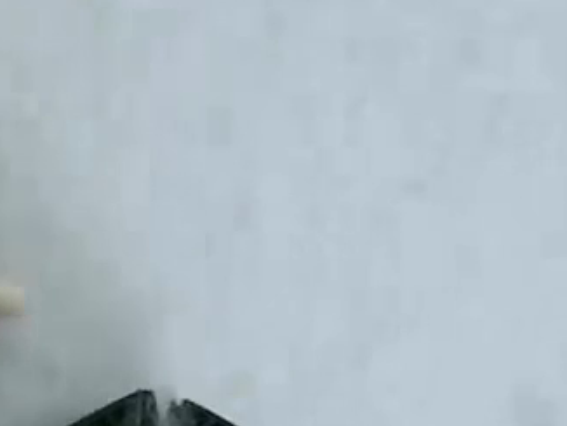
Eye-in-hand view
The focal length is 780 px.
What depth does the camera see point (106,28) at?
Approx. 0.149 meters
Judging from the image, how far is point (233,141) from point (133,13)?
Approx. 0.031 meters
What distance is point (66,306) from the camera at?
Approx. 0.144 meters
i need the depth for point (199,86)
Approx. 0.155 meters
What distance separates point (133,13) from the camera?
Approx. 0.151 meters
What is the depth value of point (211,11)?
Approx. 0.157 meters
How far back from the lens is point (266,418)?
Approx. 0.156 meters
